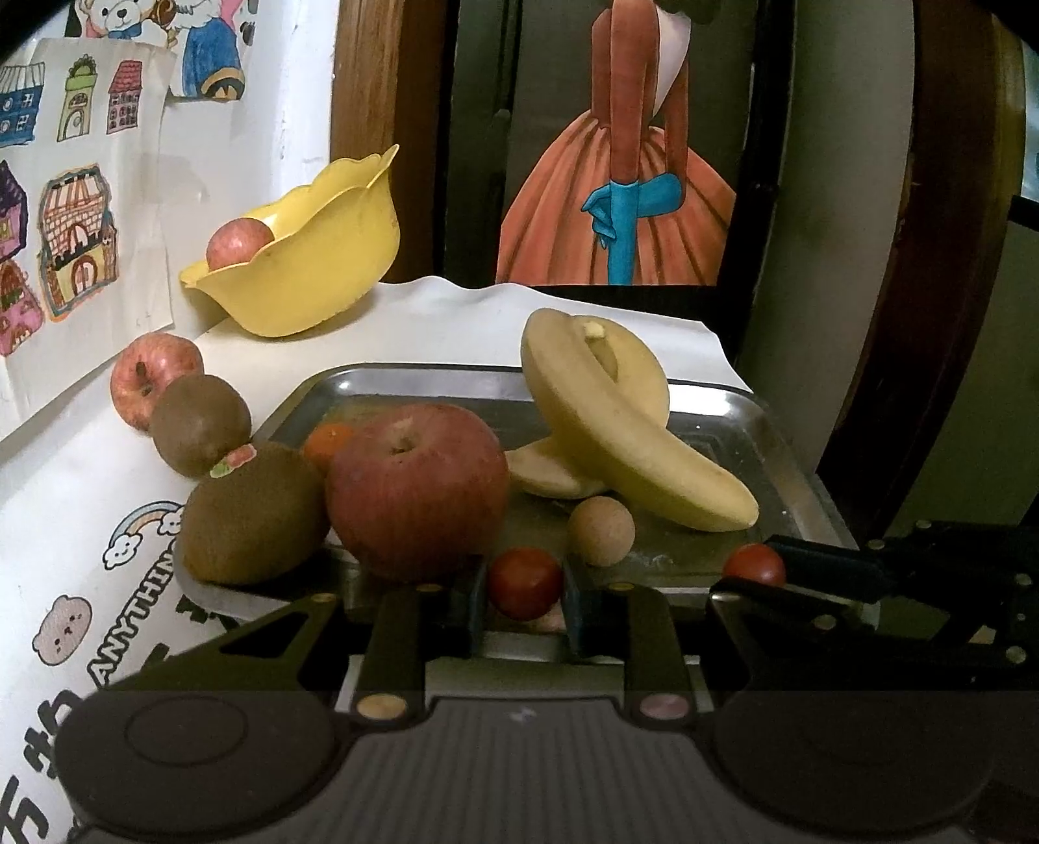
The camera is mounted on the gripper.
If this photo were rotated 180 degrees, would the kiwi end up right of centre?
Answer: yes
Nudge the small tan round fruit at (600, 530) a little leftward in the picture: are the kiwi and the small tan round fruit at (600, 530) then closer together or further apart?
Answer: closer together
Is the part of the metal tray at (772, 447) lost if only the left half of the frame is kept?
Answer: yes
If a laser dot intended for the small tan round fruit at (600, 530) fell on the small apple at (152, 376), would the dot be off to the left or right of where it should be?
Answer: left
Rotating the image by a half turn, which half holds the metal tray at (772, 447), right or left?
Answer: left
